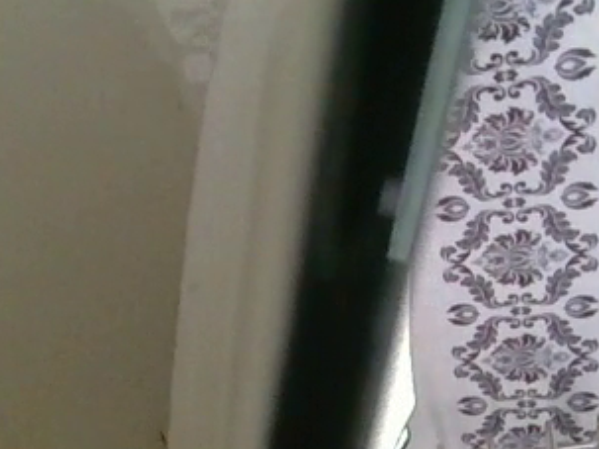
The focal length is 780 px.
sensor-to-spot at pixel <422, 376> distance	0.421 m
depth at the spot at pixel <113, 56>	0.148 m
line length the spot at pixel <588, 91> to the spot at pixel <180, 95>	0.221 m
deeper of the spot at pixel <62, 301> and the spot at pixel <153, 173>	the spot at pixel <153, 173>
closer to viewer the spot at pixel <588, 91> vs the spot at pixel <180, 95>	the spot at pixel <180, 95>
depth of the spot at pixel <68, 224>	0.128 m
